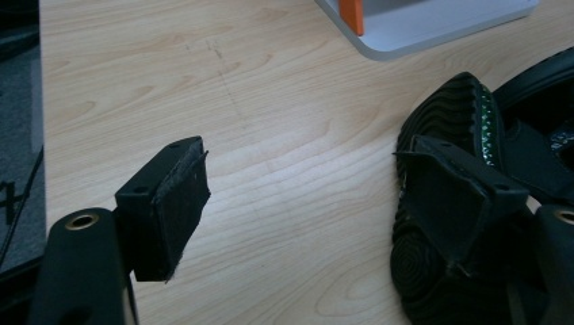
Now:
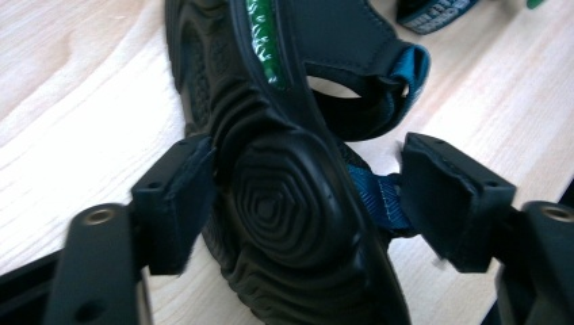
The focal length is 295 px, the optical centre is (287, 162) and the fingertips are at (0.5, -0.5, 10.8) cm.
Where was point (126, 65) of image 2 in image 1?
[359, 148]
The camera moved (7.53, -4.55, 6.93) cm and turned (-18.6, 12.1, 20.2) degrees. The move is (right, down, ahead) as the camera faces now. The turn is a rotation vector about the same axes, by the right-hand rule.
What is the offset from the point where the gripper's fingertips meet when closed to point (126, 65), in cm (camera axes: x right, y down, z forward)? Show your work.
Match in image 1: (359, 148)
Lens distortion: small
Without the rotation = (359, 148) rotated by (18.6, -12.1, -20.2) degrees = (272, 35)
Disparity in x = 272 - 126 = 146 px
Pixels from centre = 272 - 287 = -15 px
Depth = (focal length * move right - pixels from centre * move ahead) / disparity = (295 * 7.53 - (-15) * 6.93) / 146 = (2221.35 - (-103.95)) / 146 = 2325.3 / 146 = 15.9 cm
Right of the camera = (x - centre x) * depth / focal length = (126 - 287) * 15.9 / 295 = -8.7 cm
Down from the camera = (y - centre y) * depth / focal length = (65 - 162) * 15.9 / 295 = -5.2 cm
From the fingertips = (right, down, depth) - fingertips = (-8.7, -5.2, 15.9) - (0.5, -0.5, 10.8) = (-9.2, -4.7, 5.1) cm
Between the fingers? no
